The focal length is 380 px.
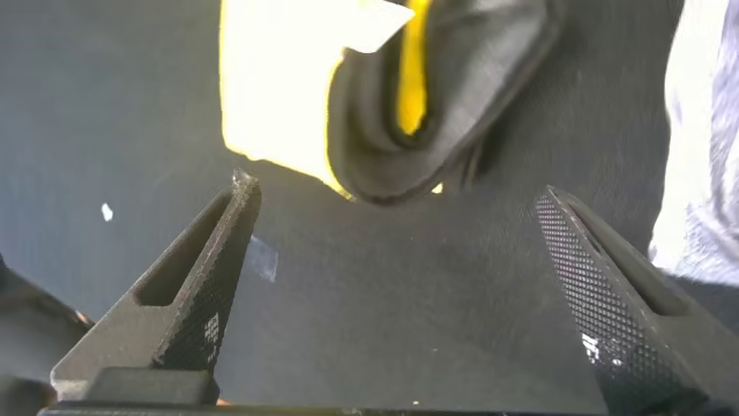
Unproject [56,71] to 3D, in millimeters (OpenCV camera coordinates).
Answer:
(-303, -137, 361)

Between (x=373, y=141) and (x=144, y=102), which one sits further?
(x=144, y=102)

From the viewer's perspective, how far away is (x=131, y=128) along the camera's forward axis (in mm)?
321

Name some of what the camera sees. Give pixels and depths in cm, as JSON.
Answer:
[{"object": "mid-grey terry towel", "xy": [704, 138], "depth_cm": 12.6}]

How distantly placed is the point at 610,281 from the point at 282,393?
0.271m

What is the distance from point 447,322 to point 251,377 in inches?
7.11

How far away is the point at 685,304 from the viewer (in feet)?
0.261

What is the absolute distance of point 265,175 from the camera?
26.1 centimetres

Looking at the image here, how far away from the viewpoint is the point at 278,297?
0.275 meters

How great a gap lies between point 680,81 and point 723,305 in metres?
0.097

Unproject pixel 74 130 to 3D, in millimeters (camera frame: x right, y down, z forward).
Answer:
(-286, -80, 362)

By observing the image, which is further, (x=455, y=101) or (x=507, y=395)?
(x=507, y=395)

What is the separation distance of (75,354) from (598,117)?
0.198 meters

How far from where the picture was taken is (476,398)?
217 mm

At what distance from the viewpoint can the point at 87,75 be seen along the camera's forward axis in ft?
1.109

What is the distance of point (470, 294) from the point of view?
8.19 inches

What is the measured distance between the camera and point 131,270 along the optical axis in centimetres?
35.8

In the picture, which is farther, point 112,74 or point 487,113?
point 112,74
